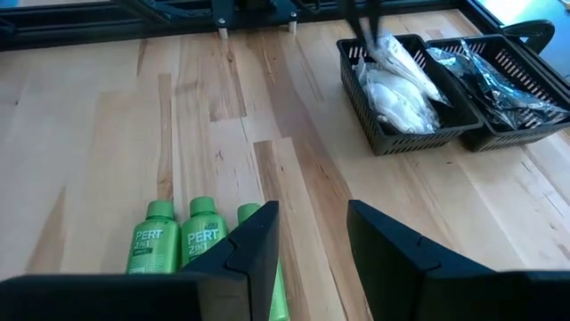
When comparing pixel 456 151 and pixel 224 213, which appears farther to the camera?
pixel 456 151

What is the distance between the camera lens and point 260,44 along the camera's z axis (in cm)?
42.6

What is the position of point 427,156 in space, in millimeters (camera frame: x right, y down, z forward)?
(155, -5, 328)

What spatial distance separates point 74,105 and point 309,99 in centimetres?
28.4

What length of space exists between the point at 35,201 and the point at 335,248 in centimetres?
28.8

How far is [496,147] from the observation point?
1.078 ft

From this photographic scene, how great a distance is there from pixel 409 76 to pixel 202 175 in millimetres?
238

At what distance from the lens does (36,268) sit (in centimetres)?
24.1

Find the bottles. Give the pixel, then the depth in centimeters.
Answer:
[184, 236], 24.0 centimeters

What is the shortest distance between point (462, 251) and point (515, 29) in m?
0.369

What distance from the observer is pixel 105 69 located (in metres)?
0.379

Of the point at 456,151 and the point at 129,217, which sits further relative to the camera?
the point at 456,151

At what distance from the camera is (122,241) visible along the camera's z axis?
10.15 inches

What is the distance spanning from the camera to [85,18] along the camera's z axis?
0.414 m

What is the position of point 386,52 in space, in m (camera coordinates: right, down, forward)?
(0.099, -0.113, 0.302)

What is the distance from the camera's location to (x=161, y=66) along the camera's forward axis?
38.8 cm

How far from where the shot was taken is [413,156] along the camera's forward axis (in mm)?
327

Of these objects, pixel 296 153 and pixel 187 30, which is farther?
pixel 187 30
